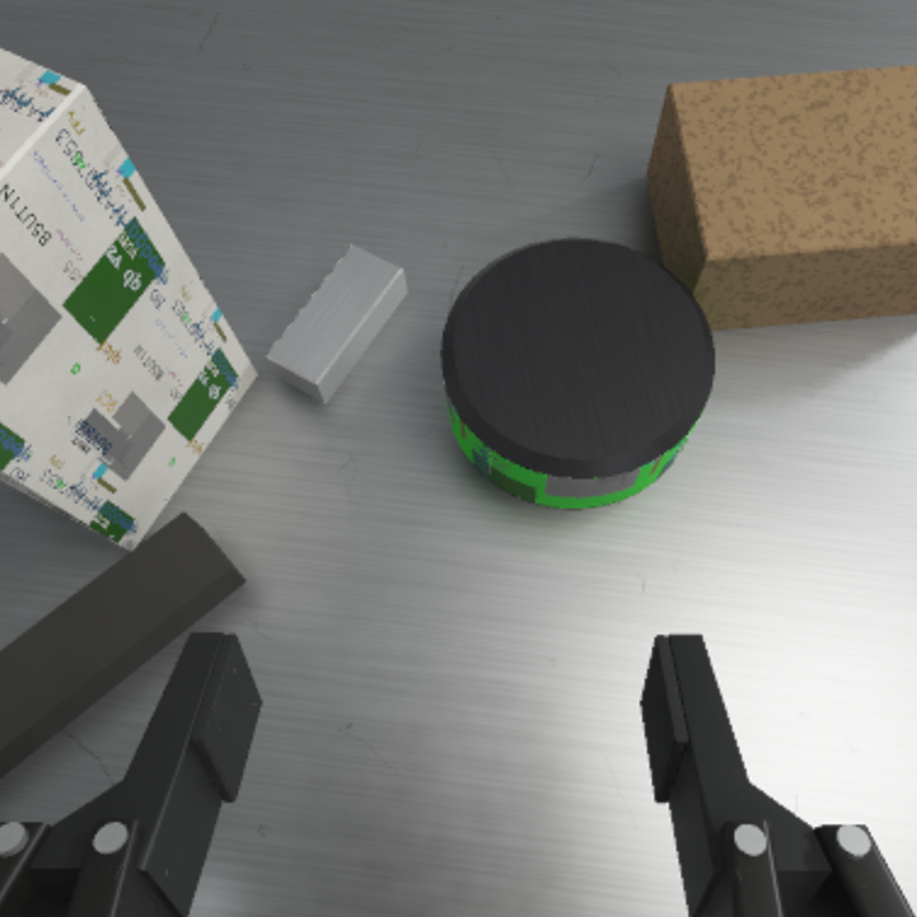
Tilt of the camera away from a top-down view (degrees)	24
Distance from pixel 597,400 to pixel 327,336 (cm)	10
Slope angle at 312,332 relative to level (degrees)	0
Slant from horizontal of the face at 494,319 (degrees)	0
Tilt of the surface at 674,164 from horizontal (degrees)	88
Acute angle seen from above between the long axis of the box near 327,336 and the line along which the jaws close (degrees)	60
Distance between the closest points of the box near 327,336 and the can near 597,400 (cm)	3
